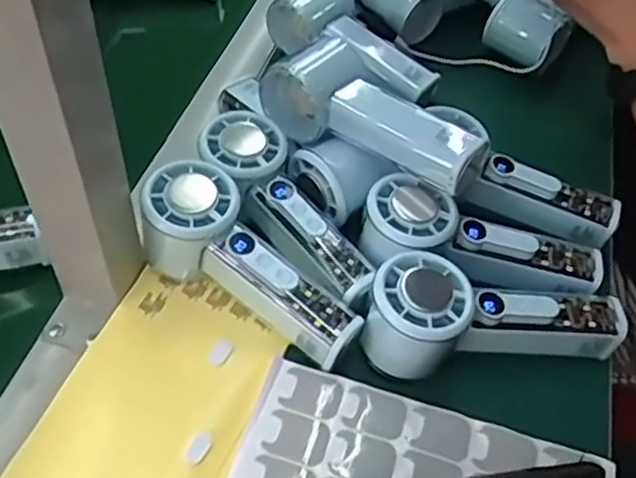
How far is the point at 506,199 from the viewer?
0.49m

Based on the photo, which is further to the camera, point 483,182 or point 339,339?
point 483,182

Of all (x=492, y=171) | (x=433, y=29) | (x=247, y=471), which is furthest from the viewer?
(x=433, y=29)

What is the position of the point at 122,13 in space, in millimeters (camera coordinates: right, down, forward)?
(-188, -217, 664)

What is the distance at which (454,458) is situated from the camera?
38.6 cm

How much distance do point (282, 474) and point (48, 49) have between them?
0.779 feet

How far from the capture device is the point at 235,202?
0.42 m

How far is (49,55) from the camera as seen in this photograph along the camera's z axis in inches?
11.48

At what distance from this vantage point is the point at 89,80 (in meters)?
0.33

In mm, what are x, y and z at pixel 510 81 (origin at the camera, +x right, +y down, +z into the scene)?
(169, -139, 606)

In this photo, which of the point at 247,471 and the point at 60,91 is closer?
the point at 60,91

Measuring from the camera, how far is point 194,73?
2.363 feet

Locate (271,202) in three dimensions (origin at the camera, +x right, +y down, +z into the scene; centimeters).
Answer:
(-3.0, -2.3, 44.8)

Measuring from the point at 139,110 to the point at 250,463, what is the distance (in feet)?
1.56

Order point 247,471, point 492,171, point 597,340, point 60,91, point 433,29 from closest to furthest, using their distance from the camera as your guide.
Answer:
point 60,91 < point 247,471 < point 597,340 < point 492,171 < point 433,29

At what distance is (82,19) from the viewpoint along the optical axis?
0.31 metres

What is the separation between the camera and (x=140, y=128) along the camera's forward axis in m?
0.76

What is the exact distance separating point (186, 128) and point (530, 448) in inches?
14.78

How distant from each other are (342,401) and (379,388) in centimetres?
2.4

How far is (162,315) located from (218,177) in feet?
0.30

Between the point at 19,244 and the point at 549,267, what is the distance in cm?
33.2

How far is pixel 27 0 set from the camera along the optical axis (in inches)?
10.63

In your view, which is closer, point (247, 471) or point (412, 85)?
point (247, 471)
